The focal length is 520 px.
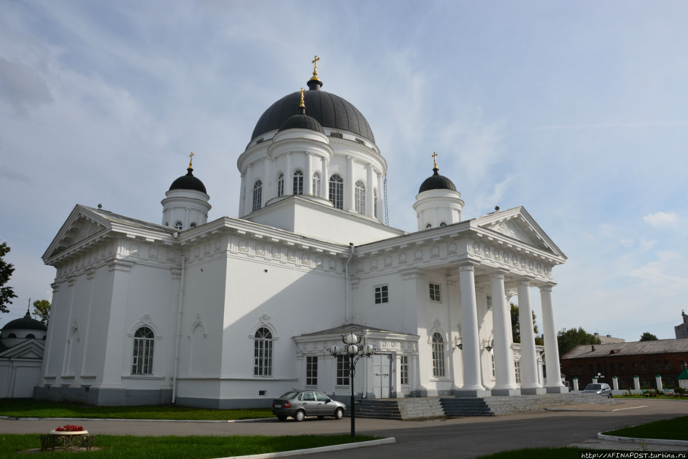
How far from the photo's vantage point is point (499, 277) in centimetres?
2459

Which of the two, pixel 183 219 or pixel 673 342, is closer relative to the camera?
pixel 183 219

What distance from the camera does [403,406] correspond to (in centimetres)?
1935

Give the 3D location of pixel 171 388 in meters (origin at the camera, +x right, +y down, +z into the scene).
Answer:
(-7.43, 6.82, 22.57)

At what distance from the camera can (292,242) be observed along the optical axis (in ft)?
79.5

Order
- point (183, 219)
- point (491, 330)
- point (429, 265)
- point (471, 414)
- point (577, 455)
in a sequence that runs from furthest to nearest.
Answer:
point (183, 219)
point (491, 330)
point (429, 265)
point (471, 414)
point (577, 455)

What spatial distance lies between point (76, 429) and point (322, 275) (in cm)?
1604

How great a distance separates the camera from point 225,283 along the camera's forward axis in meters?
21.6

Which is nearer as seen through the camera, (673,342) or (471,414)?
(471,414)

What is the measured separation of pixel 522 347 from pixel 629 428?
13.8 metres

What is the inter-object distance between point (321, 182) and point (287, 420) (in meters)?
14.9

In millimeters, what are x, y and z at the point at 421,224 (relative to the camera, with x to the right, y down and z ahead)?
(5263, -350, 35557)

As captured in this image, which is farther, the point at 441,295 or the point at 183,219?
the point at 183,219

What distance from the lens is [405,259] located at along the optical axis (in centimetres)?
2479

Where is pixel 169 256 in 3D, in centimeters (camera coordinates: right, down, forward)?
(-798, 124, 2393)

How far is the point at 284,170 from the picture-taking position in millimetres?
29705

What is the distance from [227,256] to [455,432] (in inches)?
467

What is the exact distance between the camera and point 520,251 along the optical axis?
25.9 metres

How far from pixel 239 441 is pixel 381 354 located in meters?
11.7

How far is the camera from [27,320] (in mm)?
40781

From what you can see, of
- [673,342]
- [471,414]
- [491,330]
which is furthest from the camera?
[673,342]

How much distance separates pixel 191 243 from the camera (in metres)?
23.6

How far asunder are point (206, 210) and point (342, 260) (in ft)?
43.1
